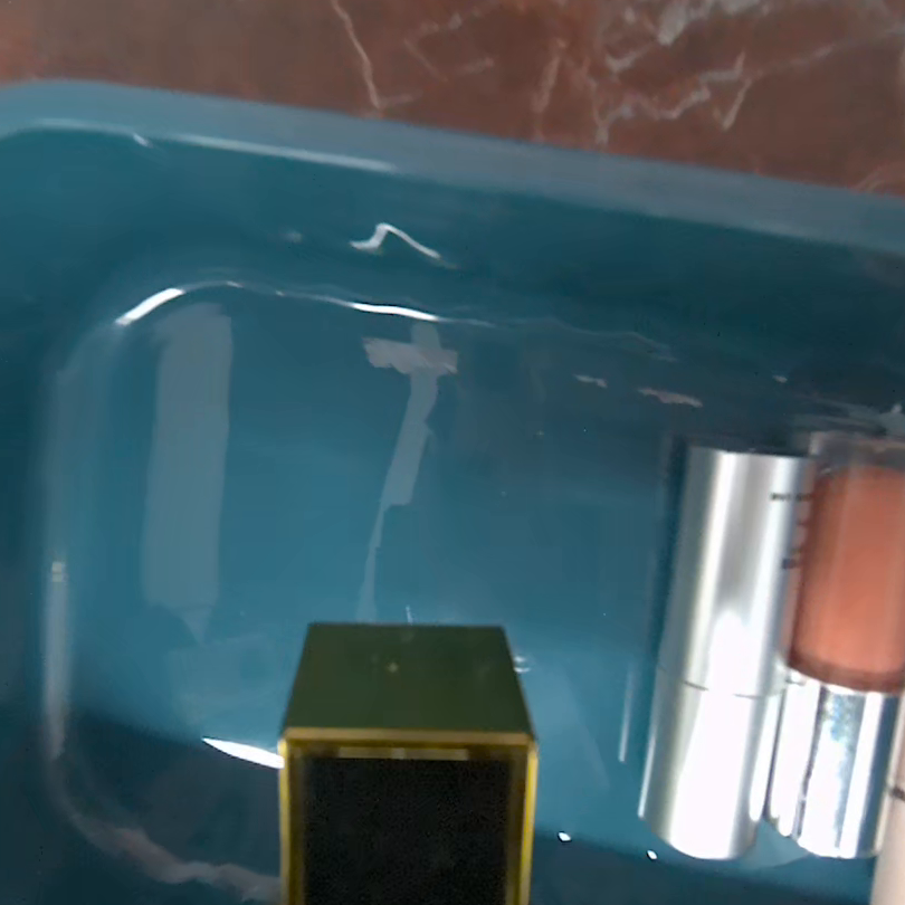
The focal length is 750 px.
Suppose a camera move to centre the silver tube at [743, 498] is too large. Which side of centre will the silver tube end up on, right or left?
left
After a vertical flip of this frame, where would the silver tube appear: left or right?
right
